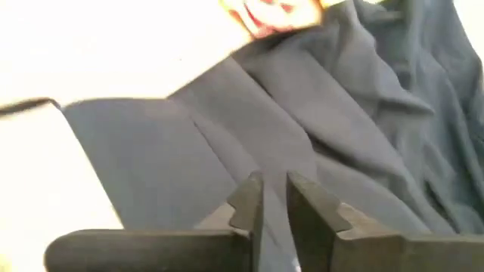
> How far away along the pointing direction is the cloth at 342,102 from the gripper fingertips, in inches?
approx. 5.9 in
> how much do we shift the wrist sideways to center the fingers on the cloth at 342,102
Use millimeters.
right 89 mm
